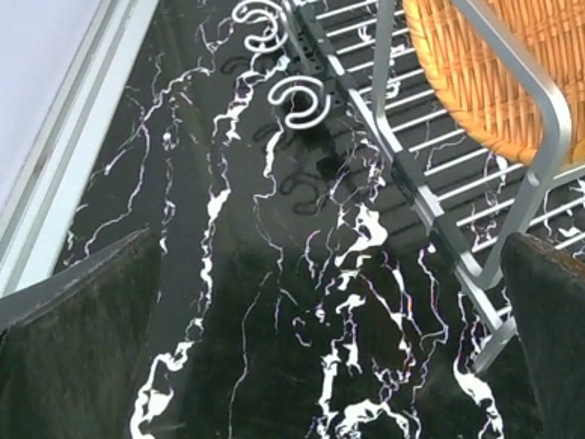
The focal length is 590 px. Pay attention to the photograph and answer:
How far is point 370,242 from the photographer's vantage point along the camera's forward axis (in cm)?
46.2

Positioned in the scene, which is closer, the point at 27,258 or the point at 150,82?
the point at 27,258

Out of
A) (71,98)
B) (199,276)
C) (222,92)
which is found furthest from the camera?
(71,98)

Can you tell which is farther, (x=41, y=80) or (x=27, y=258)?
(x=41, y=80)

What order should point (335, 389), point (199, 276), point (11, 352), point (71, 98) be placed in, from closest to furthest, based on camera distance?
1. point (11, 352)
2. point (335, 389)
3. point (199, 276)
4. point (71, 98)

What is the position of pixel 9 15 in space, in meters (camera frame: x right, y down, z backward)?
(-0.244, -0.176, -0.515)

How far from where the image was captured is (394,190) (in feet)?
1.582

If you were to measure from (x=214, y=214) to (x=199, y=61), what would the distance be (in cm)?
17.0

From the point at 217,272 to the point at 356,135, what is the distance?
0.169 m

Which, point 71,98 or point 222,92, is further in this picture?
point 71,98

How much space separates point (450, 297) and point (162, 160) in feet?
0.863

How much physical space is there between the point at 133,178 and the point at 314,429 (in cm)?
24.8

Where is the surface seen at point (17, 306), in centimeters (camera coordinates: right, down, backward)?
(-4.3, 1.4, -9.8)

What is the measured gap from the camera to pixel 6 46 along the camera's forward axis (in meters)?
0.519

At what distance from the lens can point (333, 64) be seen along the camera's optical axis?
46.3cm

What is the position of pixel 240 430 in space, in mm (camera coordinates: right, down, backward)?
(-33, 138, -402)

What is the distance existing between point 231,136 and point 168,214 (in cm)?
9.0

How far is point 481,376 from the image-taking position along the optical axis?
16.10 inches

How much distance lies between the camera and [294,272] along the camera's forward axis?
0.454 metres

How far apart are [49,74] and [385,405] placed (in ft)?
1.450

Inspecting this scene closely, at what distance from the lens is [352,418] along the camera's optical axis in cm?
40.2

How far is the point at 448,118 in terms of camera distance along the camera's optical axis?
516 millimetres

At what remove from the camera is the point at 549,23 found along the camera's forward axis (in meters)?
0.234
